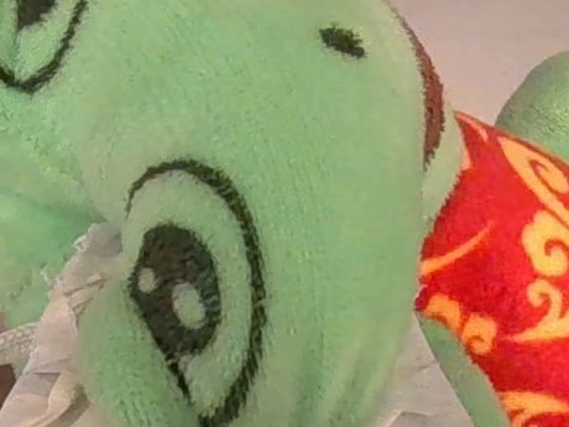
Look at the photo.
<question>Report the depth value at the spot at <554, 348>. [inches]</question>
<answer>around 6.0in</answer>
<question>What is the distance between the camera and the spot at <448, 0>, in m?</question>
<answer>around 0.852m</answer>
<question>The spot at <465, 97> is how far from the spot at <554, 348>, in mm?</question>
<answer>around 664mm</answer>
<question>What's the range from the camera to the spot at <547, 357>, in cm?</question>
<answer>around 15.2cm</answer>
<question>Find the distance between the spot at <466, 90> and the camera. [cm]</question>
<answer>around 79.6cm</answer>
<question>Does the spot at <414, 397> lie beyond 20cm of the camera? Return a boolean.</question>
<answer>false</answer>
